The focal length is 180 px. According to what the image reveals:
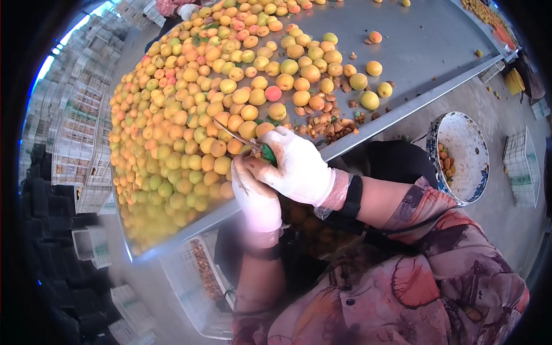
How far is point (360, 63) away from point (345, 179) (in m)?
0.36

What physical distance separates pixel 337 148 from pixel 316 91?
172 mm

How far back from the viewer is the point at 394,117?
305 mm

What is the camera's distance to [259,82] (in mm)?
391

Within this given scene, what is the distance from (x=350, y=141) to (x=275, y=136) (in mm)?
165

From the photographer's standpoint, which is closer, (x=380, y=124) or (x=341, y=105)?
(x=380, y=124)

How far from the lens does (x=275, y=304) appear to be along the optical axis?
26.3 centimetres

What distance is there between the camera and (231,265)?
13.55 inches

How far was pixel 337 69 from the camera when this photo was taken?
362mm

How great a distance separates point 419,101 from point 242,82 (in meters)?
0.47

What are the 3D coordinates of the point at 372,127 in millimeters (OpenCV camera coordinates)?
(166, -100, 312)

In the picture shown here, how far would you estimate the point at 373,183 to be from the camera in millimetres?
237

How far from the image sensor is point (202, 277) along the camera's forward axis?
74.0cm

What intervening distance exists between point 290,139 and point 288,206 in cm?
33.8

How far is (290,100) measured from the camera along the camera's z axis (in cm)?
42.6

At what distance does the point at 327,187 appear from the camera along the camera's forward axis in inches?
9.41

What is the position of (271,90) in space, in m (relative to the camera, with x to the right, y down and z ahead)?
(-0.041, -0.211, 0.387)

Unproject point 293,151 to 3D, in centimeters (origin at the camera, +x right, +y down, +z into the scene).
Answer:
(0.7, -3.4, 22.7)

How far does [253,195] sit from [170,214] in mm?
299
